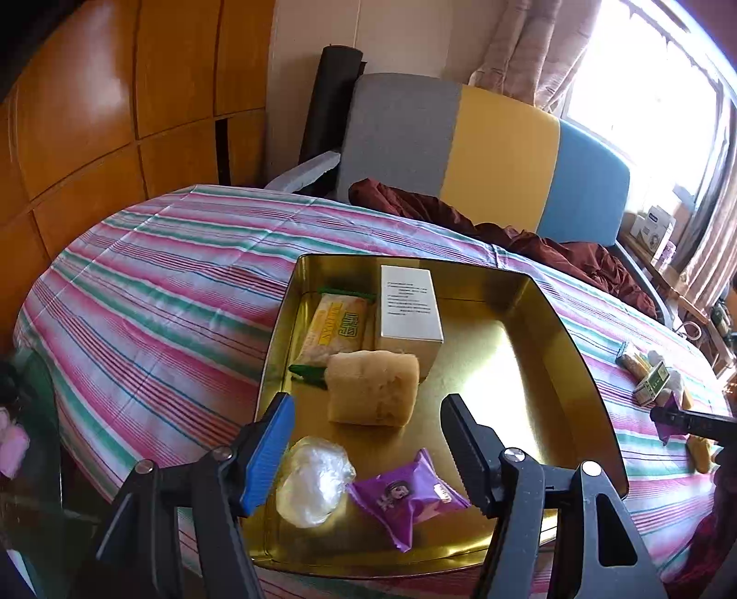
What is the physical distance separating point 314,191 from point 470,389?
0.920 metres

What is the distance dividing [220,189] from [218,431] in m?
0.581

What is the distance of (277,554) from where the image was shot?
5.32 inches

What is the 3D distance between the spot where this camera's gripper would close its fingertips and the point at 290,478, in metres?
0.074

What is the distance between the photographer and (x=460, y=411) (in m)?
0.096

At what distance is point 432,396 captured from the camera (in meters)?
0.240

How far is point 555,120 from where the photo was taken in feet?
2.110

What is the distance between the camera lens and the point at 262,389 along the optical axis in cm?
17.1

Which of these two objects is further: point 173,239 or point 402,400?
point 173,239

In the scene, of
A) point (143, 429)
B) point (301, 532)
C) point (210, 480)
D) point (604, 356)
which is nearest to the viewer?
point (210, 480)

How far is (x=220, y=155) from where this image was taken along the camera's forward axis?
2.934ft

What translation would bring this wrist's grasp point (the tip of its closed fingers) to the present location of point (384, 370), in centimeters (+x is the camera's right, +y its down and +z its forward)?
(1.1, -0.6, 3.7)

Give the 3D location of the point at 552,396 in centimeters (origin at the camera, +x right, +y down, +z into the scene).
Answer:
(19.7, 7.9, 24.5)

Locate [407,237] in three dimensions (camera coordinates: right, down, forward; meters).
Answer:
(0.067, -0.137, 0.440)

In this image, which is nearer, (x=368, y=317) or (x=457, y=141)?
(x=368, y=317)

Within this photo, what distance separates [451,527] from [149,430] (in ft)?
0.840

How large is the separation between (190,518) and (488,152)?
3.610ft

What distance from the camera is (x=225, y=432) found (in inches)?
7.66

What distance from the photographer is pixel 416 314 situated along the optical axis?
0.767 ft

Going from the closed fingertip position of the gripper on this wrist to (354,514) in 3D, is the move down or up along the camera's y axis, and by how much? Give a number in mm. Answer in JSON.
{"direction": "down", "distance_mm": 99}

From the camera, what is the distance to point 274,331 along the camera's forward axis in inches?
8.13

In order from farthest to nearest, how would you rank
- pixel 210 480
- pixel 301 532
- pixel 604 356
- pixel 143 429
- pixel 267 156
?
pixel 267 156 > pixel 604 356 > pixel 143 429 > pixel 301 532 > pixel 210 480

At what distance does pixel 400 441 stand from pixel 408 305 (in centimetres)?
11.3

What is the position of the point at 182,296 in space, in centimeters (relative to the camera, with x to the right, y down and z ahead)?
(-22.9, -3.2, 29.9)

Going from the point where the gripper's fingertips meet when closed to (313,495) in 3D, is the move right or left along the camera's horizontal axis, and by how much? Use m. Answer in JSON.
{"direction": "left", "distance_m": 0.029}

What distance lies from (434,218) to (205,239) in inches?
17.60

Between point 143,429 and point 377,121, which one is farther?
point 377,121
